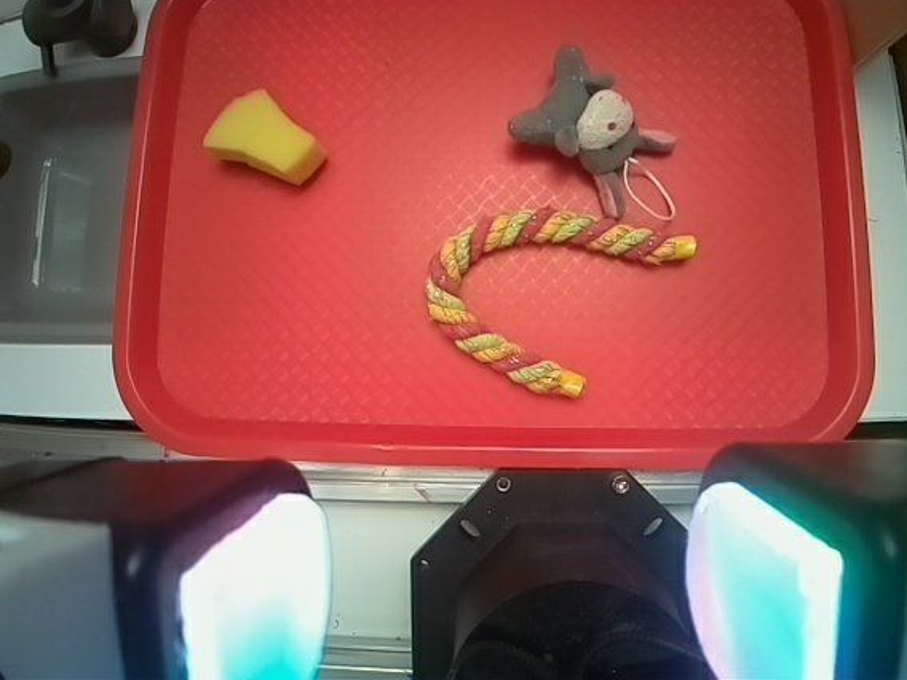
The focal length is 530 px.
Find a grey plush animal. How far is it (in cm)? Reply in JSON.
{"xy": [583, 125], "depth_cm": 27.5}
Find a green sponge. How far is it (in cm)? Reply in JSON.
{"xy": [264, 139], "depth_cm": 28.7}
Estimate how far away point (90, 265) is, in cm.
32.8
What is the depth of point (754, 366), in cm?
29.1
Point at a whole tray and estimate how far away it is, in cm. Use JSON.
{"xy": [495, 401], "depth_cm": 29.3}
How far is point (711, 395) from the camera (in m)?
0.290
